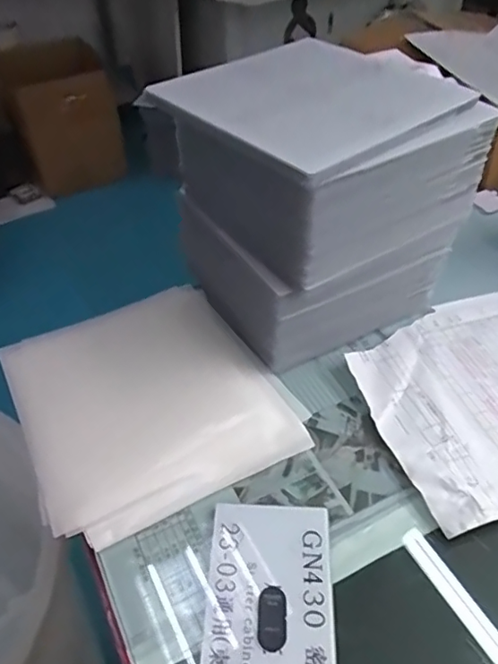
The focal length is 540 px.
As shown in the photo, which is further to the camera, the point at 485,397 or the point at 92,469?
the point at 485,397

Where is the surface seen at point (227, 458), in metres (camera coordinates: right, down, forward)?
(-0.016, 0.099, 0.418)

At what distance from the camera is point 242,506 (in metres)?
0.388

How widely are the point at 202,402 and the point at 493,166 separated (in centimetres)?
58.2

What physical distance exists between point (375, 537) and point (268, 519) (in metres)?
0.076

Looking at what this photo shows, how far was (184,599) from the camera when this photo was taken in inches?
13.51

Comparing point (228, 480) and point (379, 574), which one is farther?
point (228, 480)

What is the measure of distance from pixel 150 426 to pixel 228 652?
0.605ft

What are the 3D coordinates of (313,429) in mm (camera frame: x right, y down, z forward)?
(52, 80, 438)

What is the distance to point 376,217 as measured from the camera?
402 millimetres

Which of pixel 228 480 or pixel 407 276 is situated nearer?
pixel 228 480

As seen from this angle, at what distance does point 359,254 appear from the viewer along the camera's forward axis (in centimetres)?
41.6

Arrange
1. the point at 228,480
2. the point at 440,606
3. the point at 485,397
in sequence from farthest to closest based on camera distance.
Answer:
1. the point at 485,397
2. the point at 228,480
3. the point at 440,606

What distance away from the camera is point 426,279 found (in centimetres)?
50.1

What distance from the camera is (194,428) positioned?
443 millimetres

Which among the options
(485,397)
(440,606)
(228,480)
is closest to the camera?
(440,606)

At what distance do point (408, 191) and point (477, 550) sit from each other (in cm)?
25.8

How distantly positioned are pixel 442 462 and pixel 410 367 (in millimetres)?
99

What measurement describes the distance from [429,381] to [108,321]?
0.981 ft

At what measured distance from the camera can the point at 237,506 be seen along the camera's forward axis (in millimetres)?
387

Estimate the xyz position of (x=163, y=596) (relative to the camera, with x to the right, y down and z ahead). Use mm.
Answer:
(-56, 172, 345)

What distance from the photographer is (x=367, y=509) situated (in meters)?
0.389

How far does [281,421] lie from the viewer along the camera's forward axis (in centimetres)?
43.7
